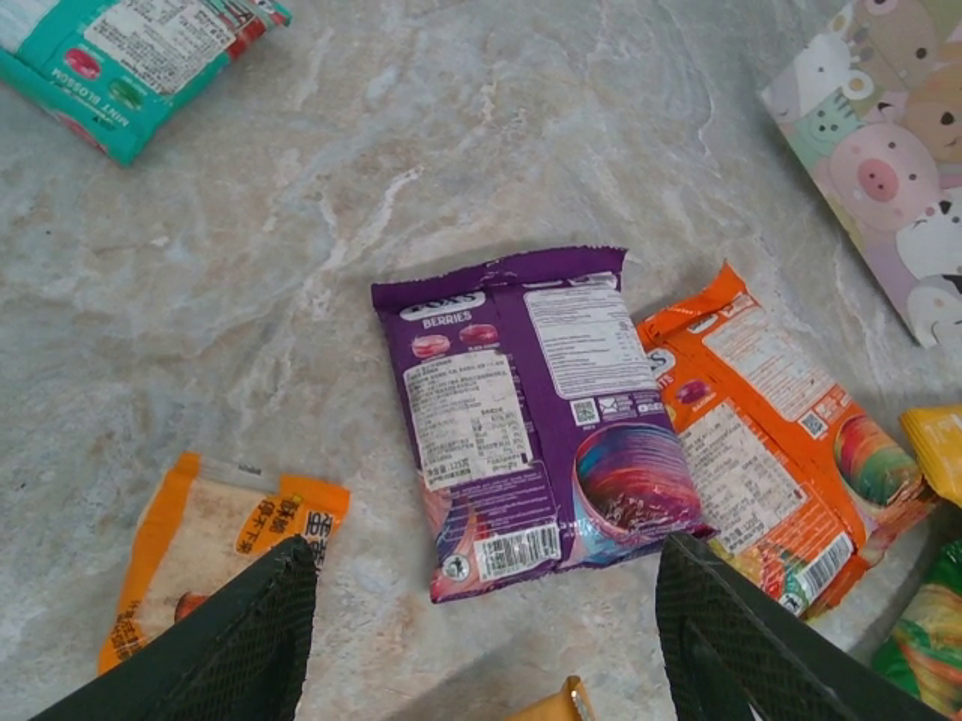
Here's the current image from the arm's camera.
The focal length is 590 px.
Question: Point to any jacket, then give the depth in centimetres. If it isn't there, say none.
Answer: none

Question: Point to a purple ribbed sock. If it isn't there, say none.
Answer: none

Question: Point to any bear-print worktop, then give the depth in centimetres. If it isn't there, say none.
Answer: none

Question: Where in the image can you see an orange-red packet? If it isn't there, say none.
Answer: x=767, y=436

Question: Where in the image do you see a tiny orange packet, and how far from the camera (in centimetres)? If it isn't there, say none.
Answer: x=211, y=549, 23.1cm

